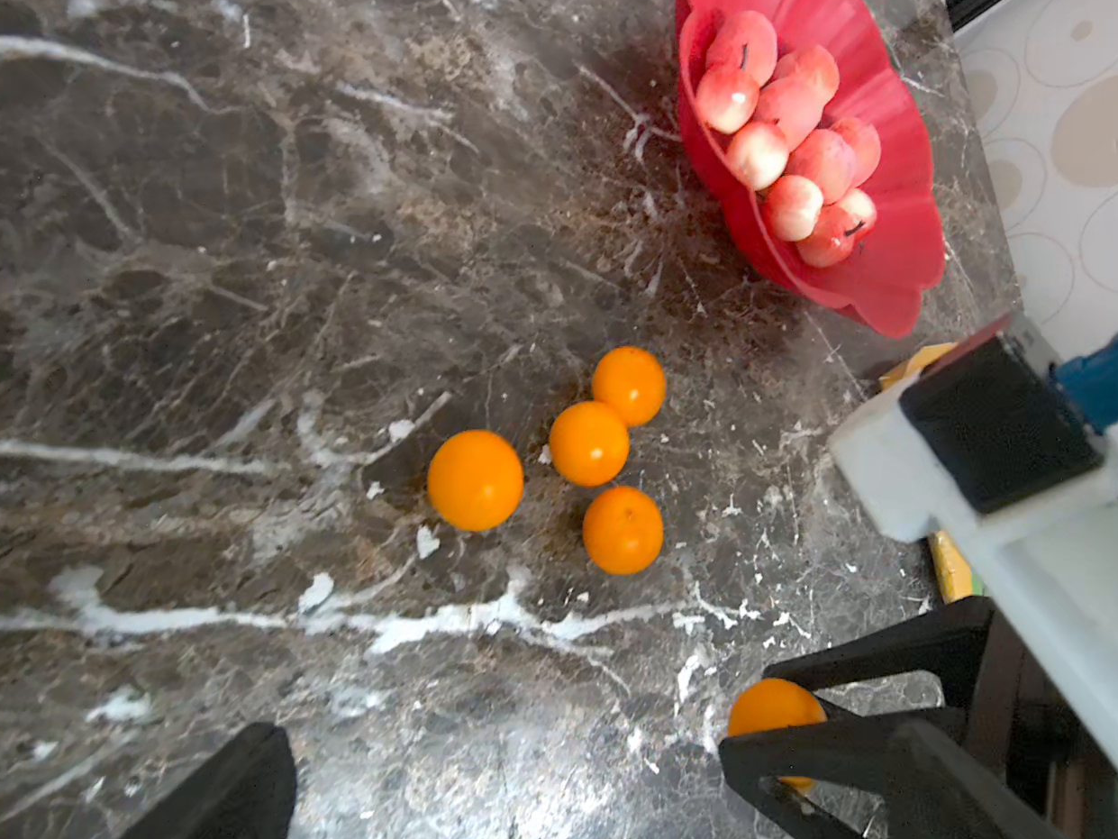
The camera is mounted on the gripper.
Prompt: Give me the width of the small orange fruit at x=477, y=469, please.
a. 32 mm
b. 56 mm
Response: a.

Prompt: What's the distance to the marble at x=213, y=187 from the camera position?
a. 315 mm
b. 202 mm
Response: b.

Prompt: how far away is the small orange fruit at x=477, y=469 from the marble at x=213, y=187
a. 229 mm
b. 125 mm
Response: b.

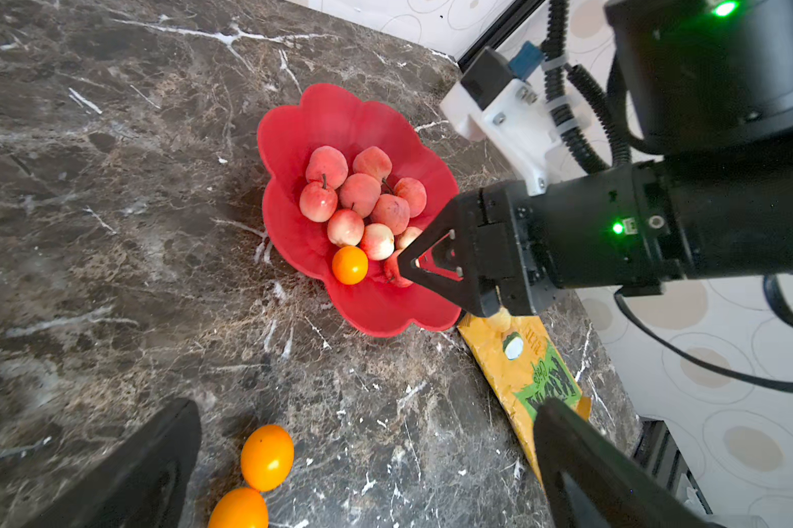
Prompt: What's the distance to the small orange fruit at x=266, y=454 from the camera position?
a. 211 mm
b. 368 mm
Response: a.

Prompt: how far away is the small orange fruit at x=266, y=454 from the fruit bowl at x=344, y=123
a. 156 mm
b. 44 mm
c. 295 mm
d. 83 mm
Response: c.

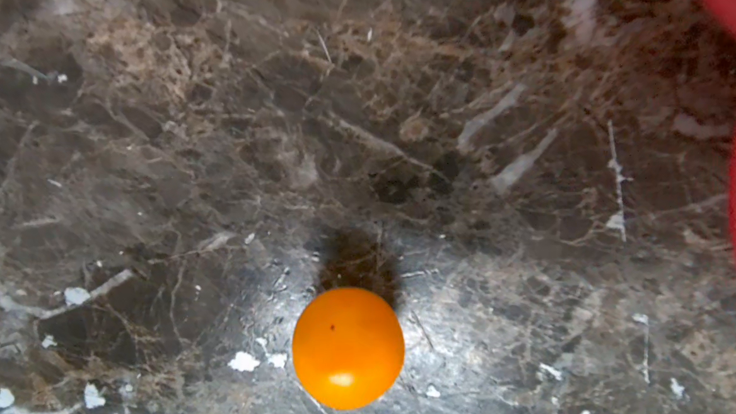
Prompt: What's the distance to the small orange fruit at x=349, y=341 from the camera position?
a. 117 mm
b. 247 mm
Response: a.

